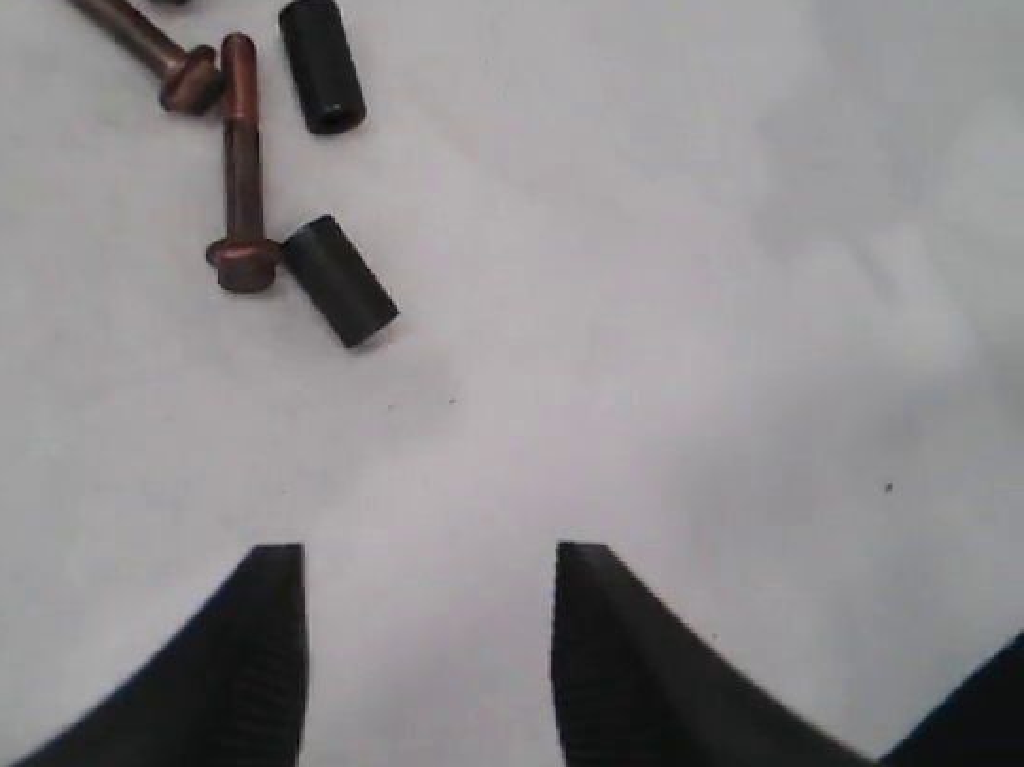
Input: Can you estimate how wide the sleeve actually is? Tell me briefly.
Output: The sleeve measures 1.8 centimeters across.
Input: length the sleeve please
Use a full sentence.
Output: The estimate for the length of the sleeve is 3.5 centimeters.
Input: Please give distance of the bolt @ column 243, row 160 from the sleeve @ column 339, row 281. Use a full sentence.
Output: The estimated distance from the sleeve to the bolt is 4.4 centimeters.
